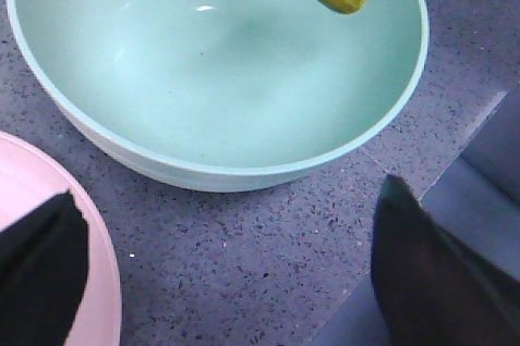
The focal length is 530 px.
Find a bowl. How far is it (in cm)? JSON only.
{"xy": [212, 77], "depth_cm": 32.5}
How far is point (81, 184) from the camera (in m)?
0.29
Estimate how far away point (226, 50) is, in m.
0.34
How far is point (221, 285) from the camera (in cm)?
27.6
